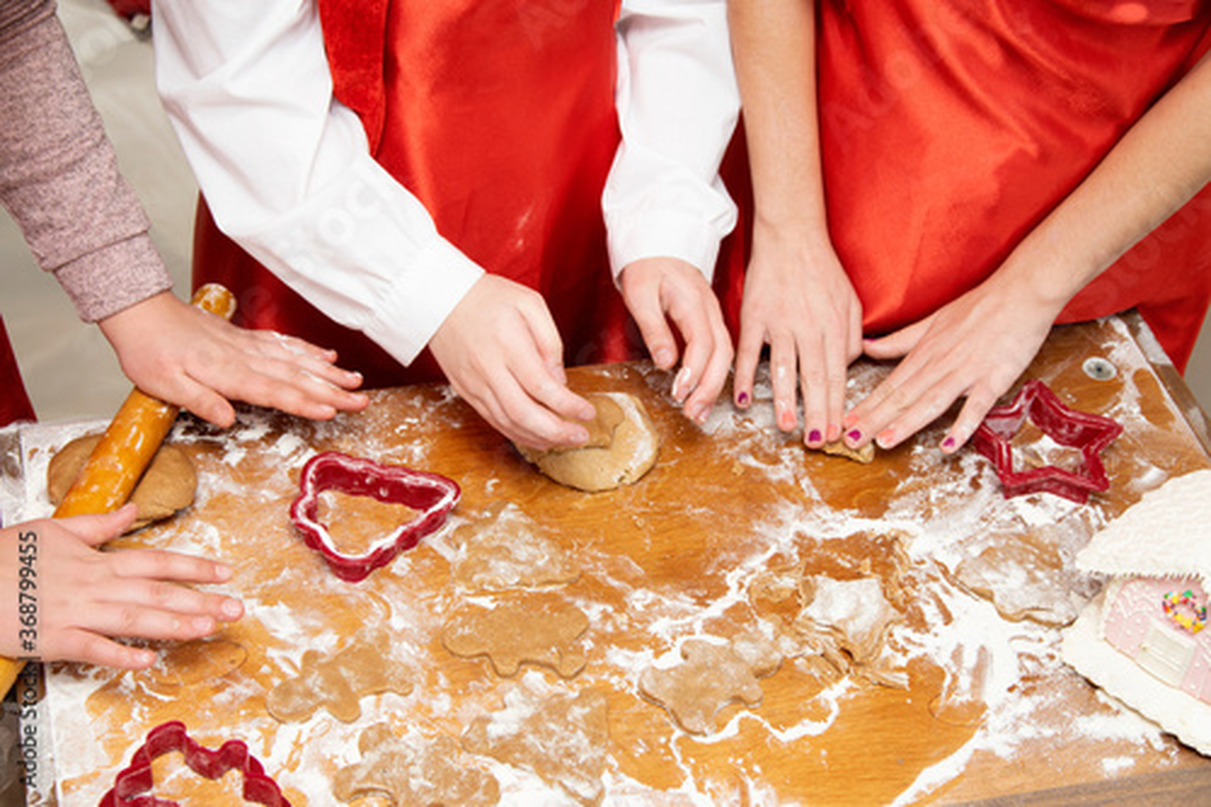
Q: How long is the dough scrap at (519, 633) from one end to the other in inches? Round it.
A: 3
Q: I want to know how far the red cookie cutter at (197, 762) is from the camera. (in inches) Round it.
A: 35
